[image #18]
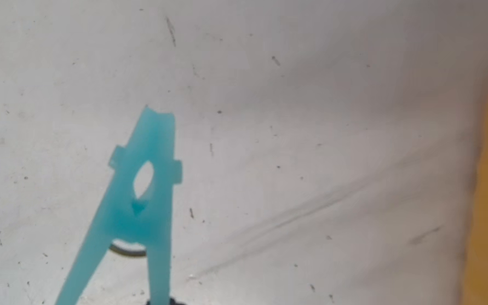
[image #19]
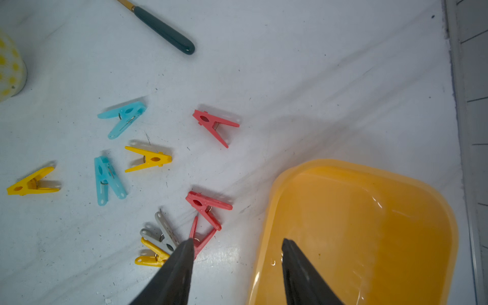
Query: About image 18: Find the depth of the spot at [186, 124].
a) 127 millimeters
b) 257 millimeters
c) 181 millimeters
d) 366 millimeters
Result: c
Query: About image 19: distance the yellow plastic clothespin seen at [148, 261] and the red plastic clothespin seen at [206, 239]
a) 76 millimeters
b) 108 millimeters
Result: a
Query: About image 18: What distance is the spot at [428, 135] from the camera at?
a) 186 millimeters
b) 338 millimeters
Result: a
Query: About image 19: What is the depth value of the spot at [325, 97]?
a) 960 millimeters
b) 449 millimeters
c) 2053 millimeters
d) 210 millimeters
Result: d
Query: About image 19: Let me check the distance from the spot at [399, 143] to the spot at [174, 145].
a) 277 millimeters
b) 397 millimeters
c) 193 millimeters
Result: a
